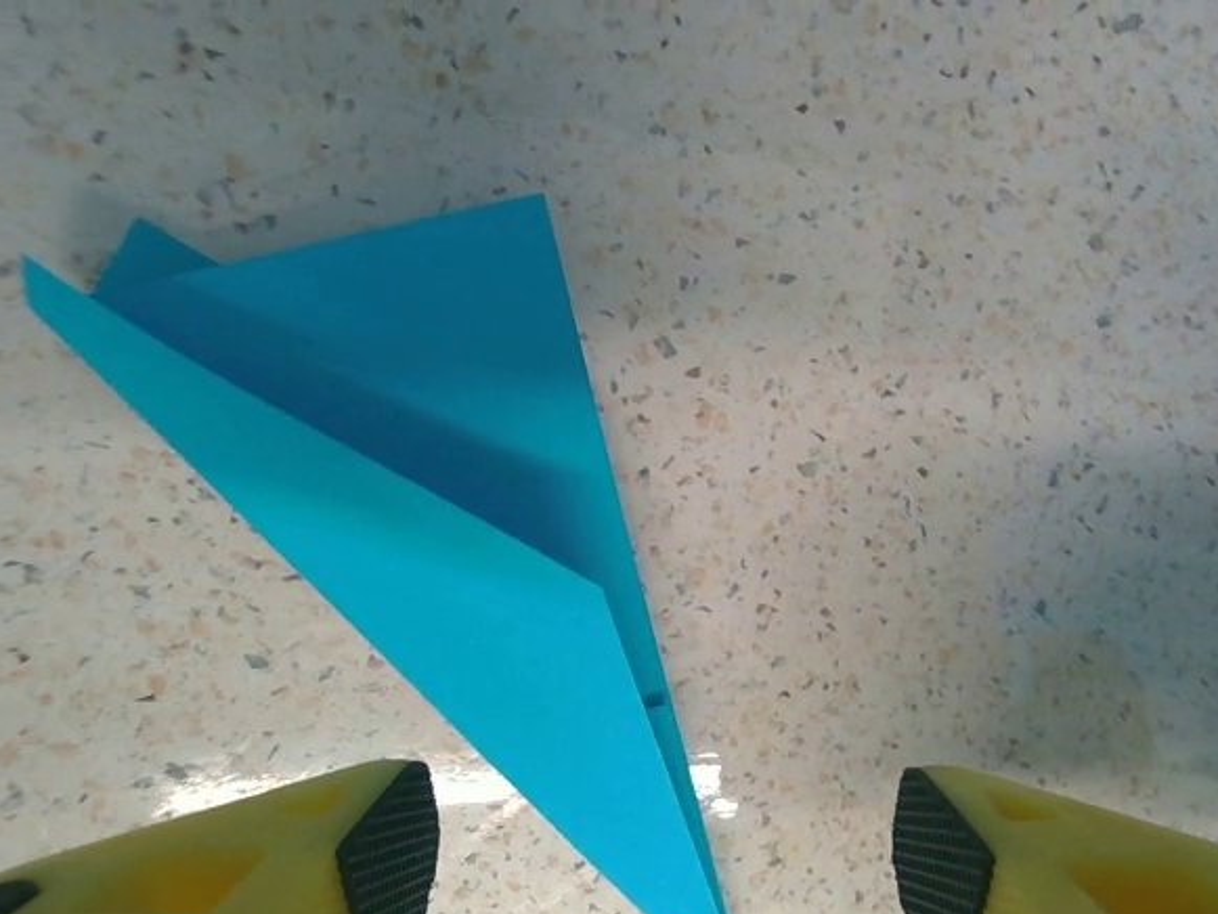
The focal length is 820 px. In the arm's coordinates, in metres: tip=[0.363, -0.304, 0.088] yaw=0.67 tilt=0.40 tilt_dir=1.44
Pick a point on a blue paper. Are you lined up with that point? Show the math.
Blue paper: pixel (382, 397)
Where the gripper would land: (562, 608)
Offset right in the picture: about -0.031 m
Offset up in the picture: about 0.041 m
Picture right, in the arm's axes = (cos(yaw), sin(yaw)) = (cos(0.67), sin(0.67)) = (0.784, 0.621)
Picture up, in the arm's axes = (-sin(yaw), cos(yaw)) = (-0.621, 0.784)
Move = offset right * picture right + offset up * picture up = -0.031 * (0.784, 0.621) + 0.041 * (-0.621, 0.784) = (-0.050, 0.013) m
New position = tip + move = (0.363, -0.304) + (-0.050, 0.013) = (0.313, -0.291) m
Length of the move = sqrt((-0.050)^2 + 0.013^2) = 0.052 m
Lined up (within 0.02 m)? 0.052 >= 0.02, so no
